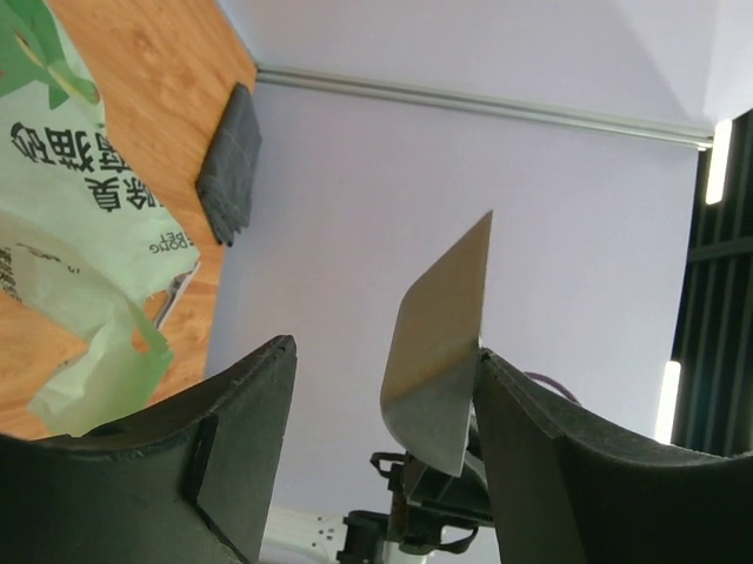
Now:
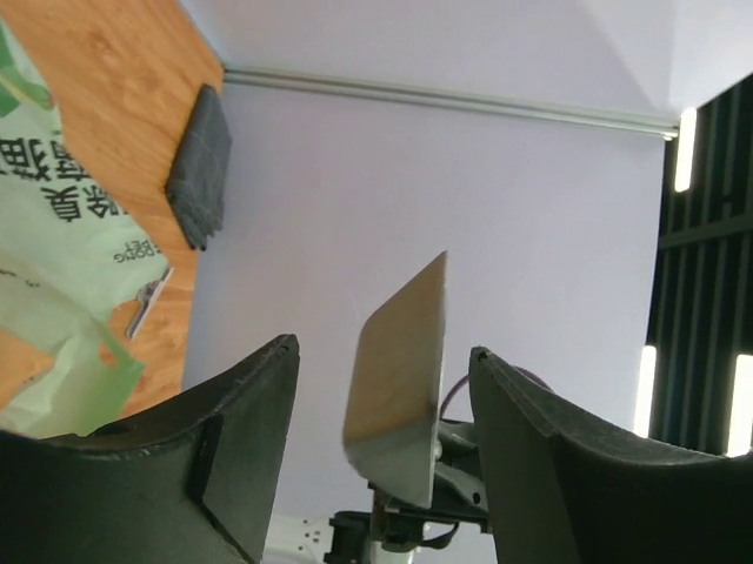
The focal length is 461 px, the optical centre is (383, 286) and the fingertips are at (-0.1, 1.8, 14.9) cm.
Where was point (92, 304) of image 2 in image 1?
[128, 292]
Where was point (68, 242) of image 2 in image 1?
[108, 231]
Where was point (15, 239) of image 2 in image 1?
[61, 225]
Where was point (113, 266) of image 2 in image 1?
[148, 256]
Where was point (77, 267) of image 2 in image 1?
[115, 255]
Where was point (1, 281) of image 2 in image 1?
[46, 266]
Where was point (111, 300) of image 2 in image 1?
[145, 288]
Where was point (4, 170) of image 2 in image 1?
[52, 160]
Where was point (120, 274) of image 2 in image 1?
[155, 264]
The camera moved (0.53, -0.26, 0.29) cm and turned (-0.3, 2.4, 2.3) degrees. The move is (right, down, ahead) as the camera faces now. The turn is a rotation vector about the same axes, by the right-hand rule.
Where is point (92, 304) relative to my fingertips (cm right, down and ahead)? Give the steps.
Same point in image 1: (128, 292)
Lens distortion: small, but the point shifts too little to triangulate reliably
Depth by eye ≈ 29.1 cm
Right of the camera ≈ -18.6 cm
Down from the camera ≈ 1.2 cm
Offset = (right, down, depth) − fingertips = (-18.6, 1.2, 29.1) − (-0.1, 1.8, 14.9) = (-18.5, -0.6, 14.2) cm
Between the fingers? no
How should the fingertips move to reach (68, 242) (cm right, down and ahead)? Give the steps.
Same point in image 1: (108, 231)
Lens distortion: small
With the camera's turn undone = (108, 231) rotated by (0.3, -2.4, -2.3) degrees = (79, 239)
Parallax in x = 79 − 68 = 11 px
Pixels from centre = 79 − 383 = -304 px
Depth = (focal length × move right − pixels from centre × move ahead) ÷ parallax = (461 × 0.53 − (-304) × 0.29) ÷ 11 = (244.33 − (-88.16)) ÷ 11 = 332.49 ÷ 11 = 30.2 cm
Right of the camera ≈ -20.9 cm
Down from the camera ≈ -2.9 cm
Offset = (right, down, depth) − fingertips = (-20.9, -2.9, 30.2) − (-0.1, 1.8, 14.9) = (-20.8, -4.7, 15.3) cm
Between the fingers? no
